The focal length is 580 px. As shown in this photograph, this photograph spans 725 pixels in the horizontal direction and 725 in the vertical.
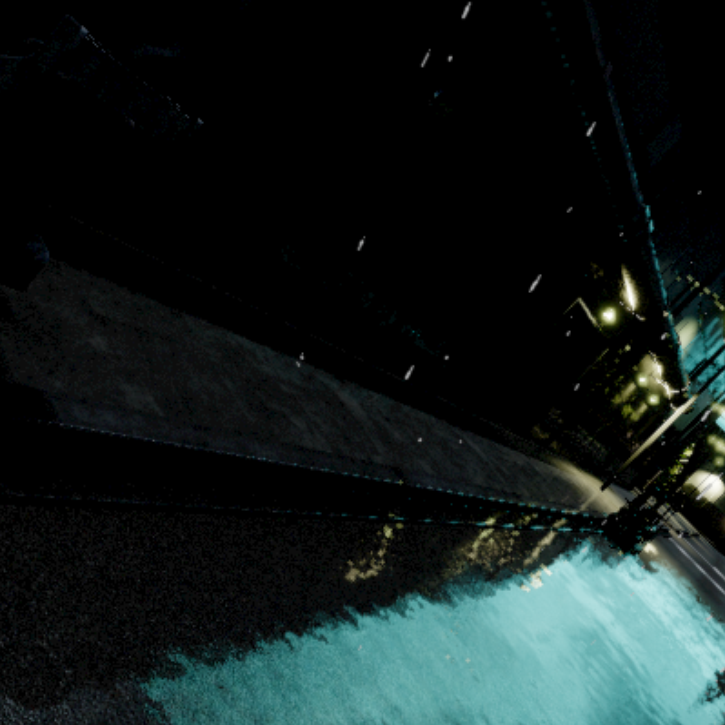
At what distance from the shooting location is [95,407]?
4.26m

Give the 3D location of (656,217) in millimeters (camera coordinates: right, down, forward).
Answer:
(8416, -4112, 15524)

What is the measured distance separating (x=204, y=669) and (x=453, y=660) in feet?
9.23

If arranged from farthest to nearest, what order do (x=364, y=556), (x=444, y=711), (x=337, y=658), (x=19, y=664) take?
(x=364, y=556) > (x=444, y=711) > (x=337, y=658) > (x=19, y=664)

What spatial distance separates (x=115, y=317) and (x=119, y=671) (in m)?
3.32

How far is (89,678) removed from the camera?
3023 millimetres

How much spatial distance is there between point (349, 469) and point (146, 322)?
2579mm

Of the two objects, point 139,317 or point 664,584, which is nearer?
point 139,317

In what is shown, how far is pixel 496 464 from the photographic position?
42.4 feet

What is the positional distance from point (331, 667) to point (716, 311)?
86.9 feet

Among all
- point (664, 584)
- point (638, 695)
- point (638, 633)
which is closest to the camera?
point (638, 695)

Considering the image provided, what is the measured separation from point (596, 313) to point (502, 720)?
14292mm

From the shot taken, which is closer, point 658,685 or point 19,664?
point 19,664

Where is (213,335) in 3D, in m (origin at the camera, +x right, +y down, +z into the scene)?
(-1.66, -0.31, 6.98)

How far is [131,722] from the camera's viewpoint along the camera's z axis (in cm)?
298

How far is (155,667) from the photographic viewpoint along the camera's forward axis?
330cm

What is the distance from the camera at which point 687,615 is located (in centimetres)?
1715

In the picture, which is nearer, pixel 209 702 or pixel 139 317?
pixel 209 702

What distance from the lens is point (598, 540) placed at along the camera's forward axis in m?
16.2

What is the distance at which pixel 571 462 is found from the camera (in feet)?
84.8

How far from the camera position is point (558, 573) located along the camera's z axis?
10420mm

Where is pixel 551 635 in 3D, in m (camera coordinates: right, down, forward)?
(2.61, 3.72, 7.70)

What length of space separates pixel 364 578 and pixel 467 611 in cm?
171
